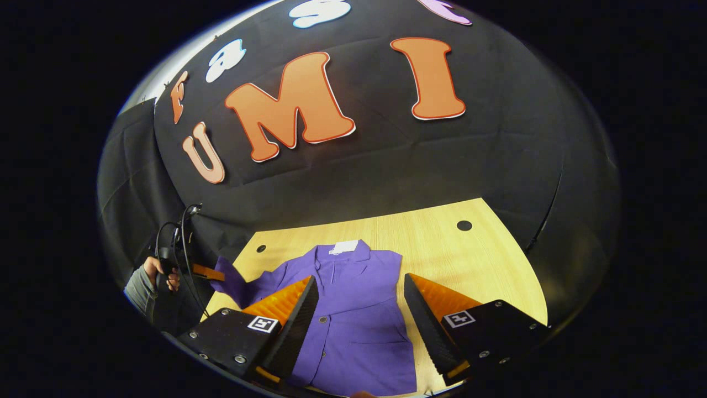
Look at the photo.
1. What's the camera depth reading for the point at (x=265, y=105)?
39.0 cm
2. For the point at (x=314, y=224) and the point at (x=434, y=88), whose distance to the camera is larger?
The point at (x=314, y=224)
3. Is the point at (x=501, y=232) less than 89 cm away from where the picture was taken? Write 1 for yes and 0 for no.
1
4. Give the 3D distance separating the point at (x=368, y=134) and the point at (x=265, y=105).
32.0 cm
